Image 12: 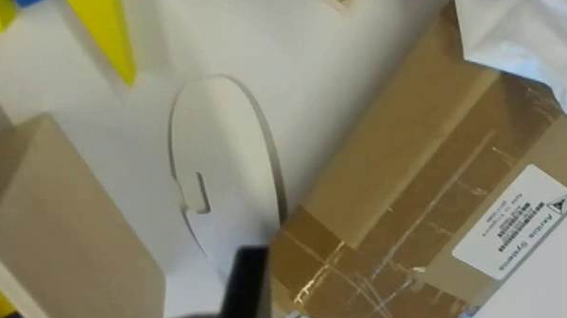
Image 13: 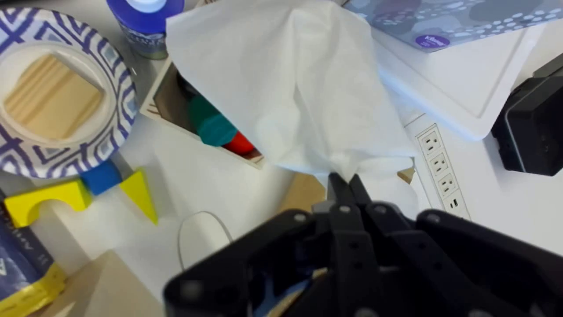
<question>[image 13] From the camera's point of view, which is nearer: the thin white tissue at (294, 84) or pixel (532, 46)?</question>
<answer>That's the thin white tissue at (294, 84).</answer>
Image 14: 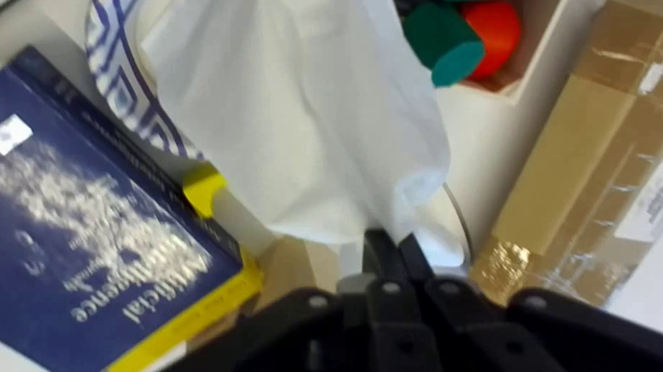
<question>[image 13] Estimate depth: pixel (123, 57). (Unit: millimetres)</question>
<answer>Close to 335 millimetres.</answer>
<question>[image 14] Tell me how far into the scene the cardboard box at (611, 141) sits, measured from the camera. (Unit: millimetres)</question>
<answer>402 millimetres from the camera.</answer>
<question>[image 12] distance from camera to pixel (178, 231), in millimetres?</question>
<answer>Its depth is about 470 millimetres.</answer>
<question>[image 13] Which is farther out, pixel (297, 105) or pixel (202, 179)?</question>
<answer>Pixel (202, 179), I'd say.</answer>
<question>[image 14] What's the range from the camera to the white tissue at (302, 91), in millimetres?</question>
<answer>The white tissue at (302, 91) sits about 160 millimetres away.</answer>
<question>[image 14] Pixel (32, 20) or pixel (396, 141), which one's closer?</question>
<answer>pixel (396, 141)</answer>
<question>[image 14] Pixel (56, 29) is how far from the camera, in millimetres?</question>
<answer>I'd estimate 333 millimetres.</answer>
